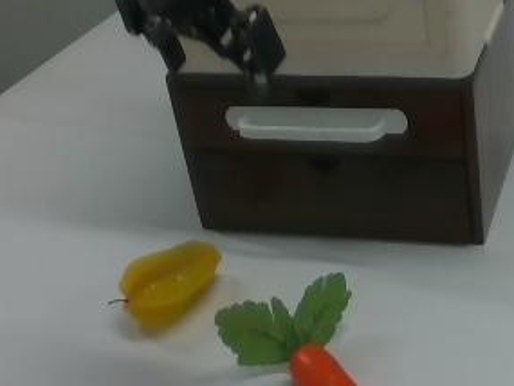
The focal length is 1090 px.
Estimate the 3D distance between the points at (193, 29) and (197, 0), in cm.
4.3
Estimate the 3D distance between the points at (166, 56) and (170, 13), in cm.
11.7
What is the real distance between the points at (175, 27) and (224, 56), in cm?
5.2
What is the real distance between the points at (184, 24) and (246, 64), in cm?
6.1
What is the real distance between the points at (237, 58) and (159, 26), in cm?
7.3
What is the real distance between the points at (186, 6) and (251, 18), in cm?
5.3
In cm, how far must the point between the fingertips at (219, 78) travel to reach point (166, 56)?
5.0
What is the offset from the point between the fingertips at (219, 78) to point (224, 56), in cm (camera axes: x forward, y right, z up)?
-7.0, 1.3, 1.0
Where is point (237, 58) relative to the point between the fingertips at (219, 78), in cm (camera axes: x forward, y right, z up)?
-6.8, 2.3, 0.8
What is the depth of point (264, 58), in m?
0.90
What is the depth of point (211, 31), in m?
0.91
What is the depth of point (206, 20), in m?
0.90
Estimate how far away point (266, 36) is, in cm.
89.7
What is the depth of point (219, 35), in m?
0.91
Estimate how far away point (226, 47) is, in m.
0.91
